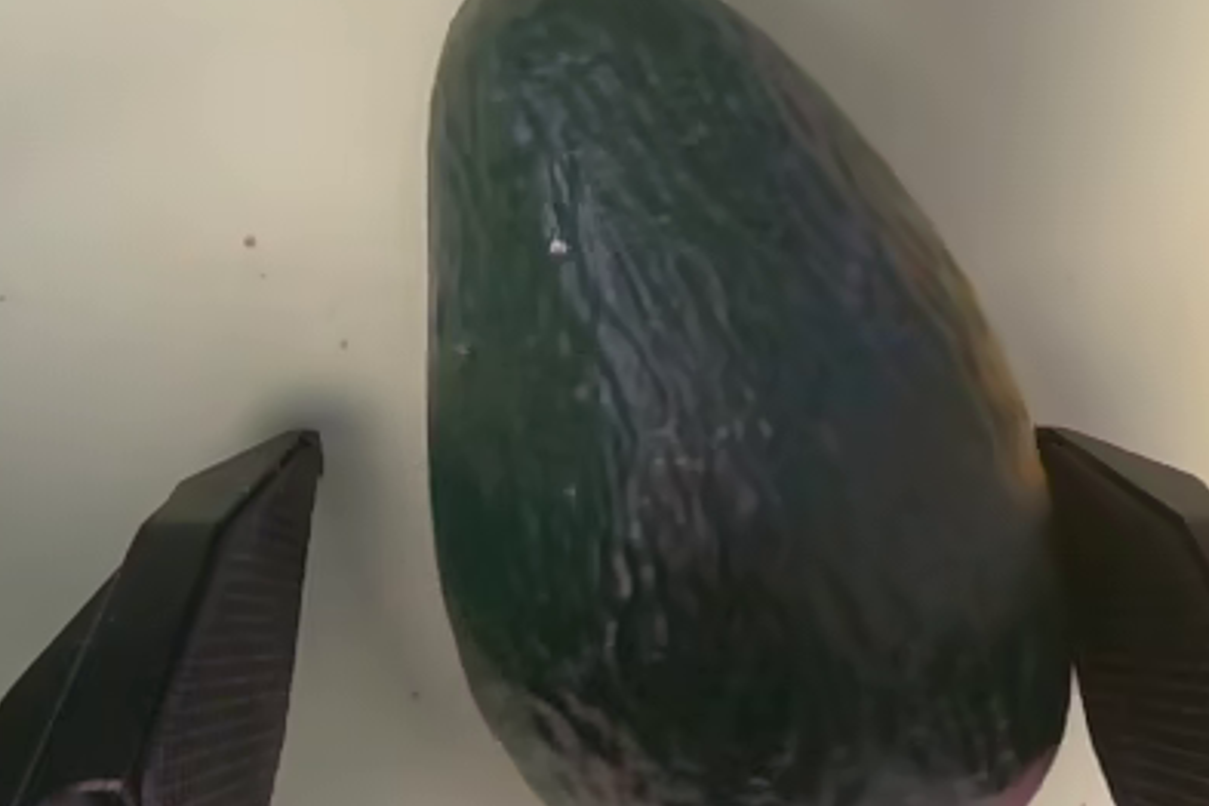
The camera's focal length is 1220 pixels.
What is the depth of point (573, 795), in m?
0.11
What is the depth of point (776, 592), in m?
0.10
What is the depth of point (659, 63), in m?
0.10
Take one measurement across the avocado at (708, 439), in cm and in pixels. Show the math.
True size ≈ 5.3 cm
Edge pixels: (432, 478), (1017, 396)
Apparent size = √((1017 - 432)² + (478 - 396)²) = 591 px
